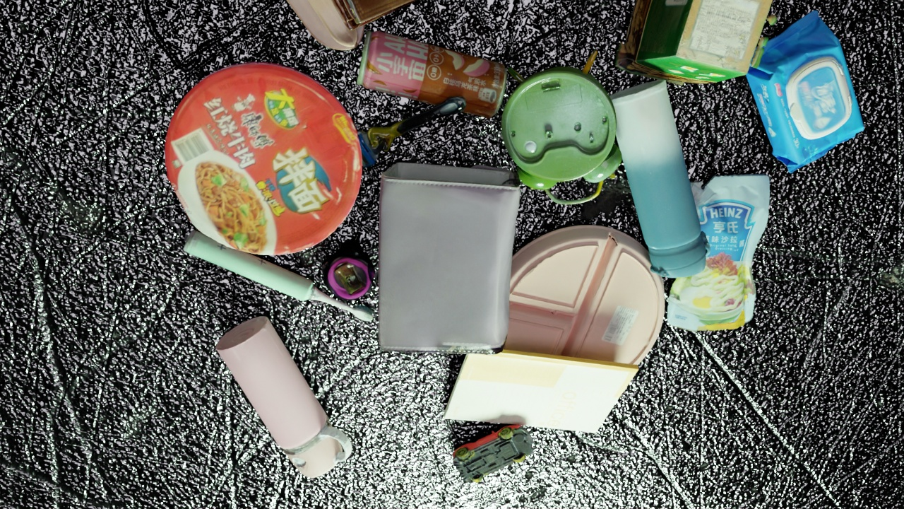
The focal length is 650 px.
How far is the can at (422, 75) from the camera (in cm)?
66.6
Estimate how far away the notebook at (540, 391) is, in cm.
79.5
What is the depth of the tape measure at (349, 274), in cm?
73.4
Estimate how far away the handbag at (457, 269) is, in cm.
70.6
